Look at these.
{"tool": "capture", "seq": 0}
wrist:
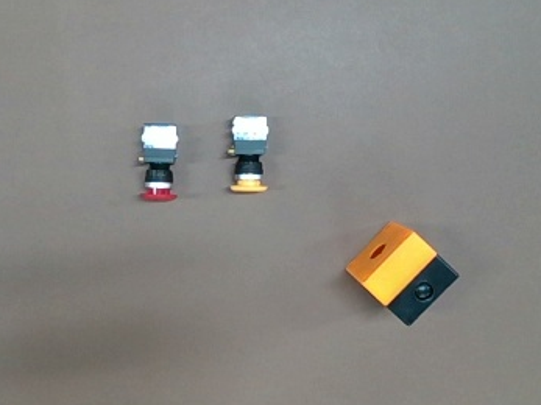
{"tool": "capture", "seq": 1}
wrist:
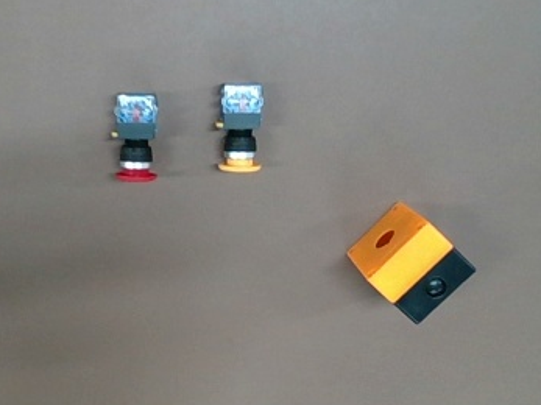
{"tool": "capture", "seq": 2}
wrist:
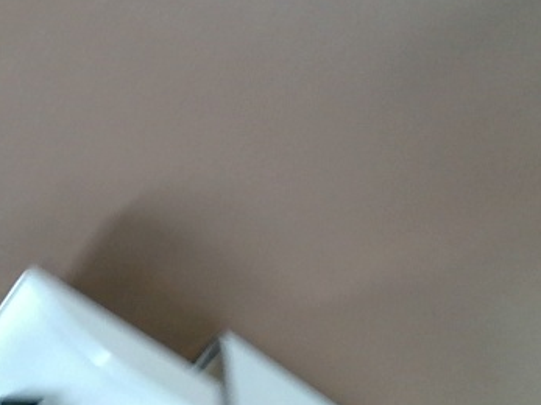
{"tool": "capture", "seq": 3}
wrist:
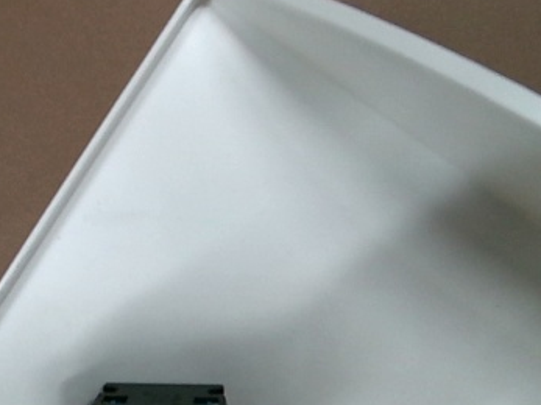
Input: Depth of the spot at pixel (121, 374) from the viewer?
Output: approx. 17.1 cm
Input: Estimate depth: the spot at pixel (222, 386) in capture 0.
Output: approx. 66.9 cm
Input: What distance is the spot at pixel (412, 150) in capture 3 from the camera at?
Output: approx. 17.2 cm
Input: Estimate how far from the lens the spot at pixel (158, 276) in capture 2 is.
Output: approx. 49.5 cm
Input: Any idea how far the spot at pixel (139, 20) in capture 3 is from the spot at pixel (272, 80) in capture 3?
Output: approx. 7.6 cm
